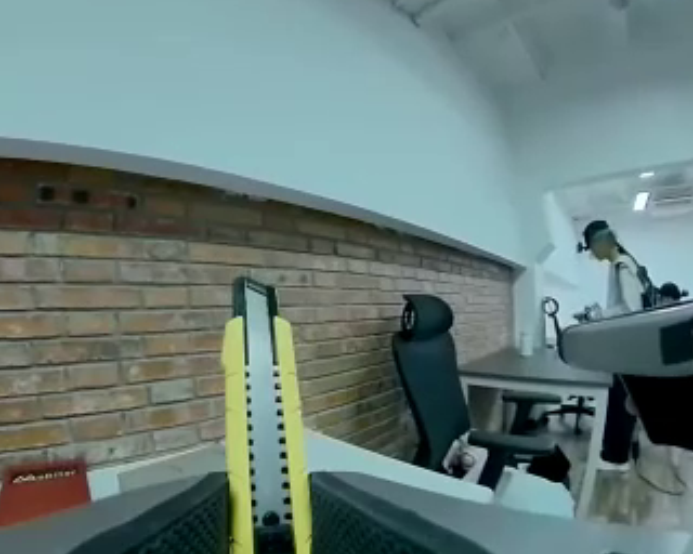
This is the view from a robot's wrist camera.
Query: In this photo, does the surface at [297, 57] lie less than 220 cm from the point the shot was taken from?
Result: yes
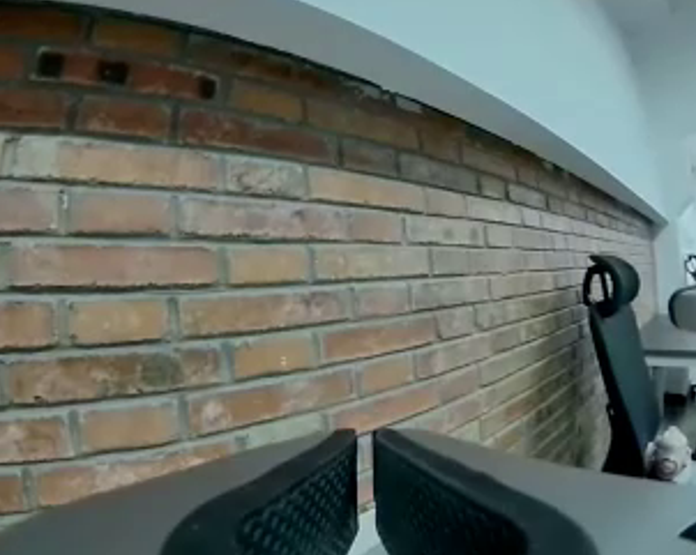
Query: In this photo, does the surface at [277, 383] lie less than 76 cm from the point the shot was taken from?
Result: yes
